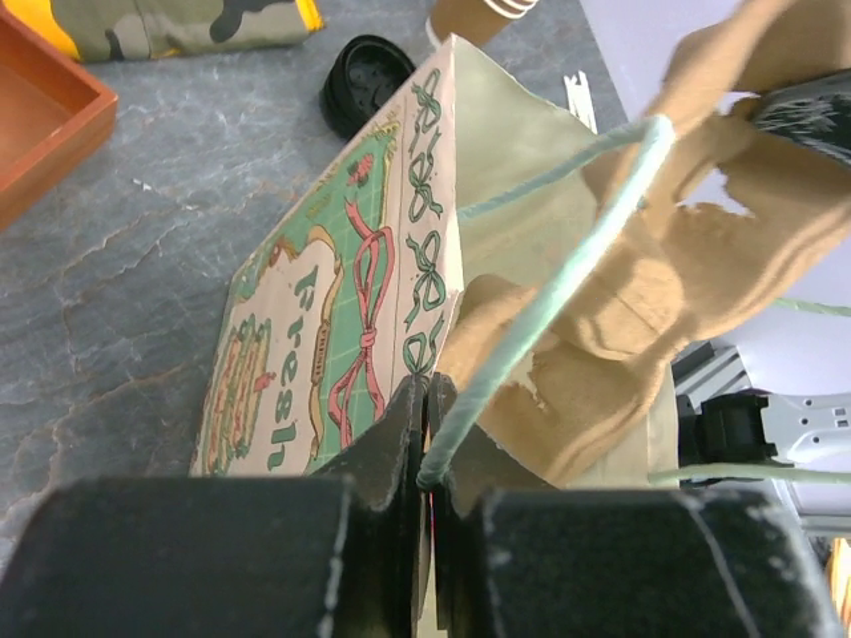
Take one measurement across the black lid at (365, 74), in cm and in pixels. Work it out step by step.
True size: about 9.2 cm
Edges: (326, 117), (393, 44)
Apparent size = sqrt((393 - 326)^2 + (117 - 44)^2) = 99 px
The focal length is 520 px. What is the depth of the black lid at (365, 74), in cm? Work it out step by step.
Depth = focal length * true size / apparent size = 520 * 9.2 / 99 = 48.3 cm
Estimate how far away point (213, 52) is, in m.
0.42
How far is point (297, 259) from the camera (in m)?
0.26
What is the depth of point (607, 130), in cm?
78.5
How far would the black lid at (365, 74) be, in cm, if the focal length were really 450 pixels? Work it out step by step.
Depth = focal length * true size / apparent size = 450 * 9.2 / 99 = 41.8 cm
